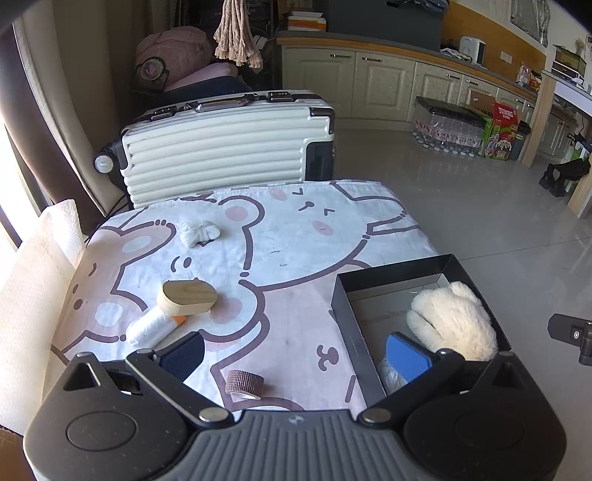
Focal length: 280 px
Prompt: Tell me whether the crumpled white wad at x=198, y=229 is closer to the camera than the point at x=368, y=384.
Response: no

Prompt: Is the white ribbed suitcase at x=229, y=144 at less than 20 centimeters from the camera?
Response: no

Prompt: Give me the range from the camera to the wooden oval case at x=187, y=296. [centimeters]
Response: 34.5 centimeters

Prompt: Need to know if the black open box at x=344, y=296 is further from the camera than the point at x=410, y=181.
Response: no

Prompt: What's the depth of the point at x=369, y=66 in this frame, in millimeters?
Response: 1076 millimeters

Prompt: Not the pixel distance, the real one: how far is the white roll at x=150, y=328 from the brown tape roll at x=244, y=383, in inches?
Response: 6.2 inches

